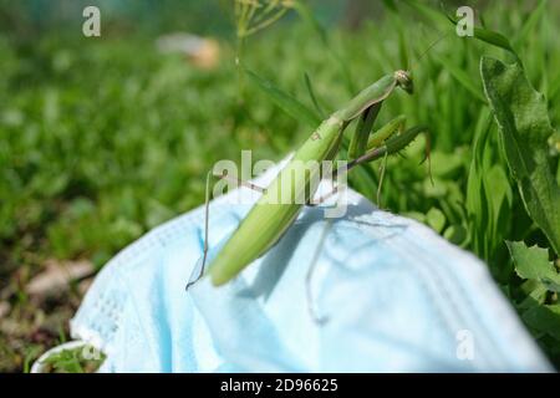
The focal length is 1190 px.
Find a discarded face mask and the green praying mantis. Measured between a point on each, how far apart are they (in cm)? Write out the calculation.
Discarded face mask: pixel (274, 301), depth ≈ 31.7 cm
Green praying mantis: pixel (304, 179), depth ≈ 32.4 cm
Offset in the image plane ≈ 3.4 cm
Depth offset = 32.4 - 31.7 = 0.7 cm
Total distance = √(offset in the image plane² + depth offset²) = √(3.4² + 0.7²) = 3.5 cm
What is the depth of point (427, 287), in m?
0.29
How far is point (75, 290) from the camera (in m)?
0.46
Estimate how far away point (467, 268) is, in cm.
29.2
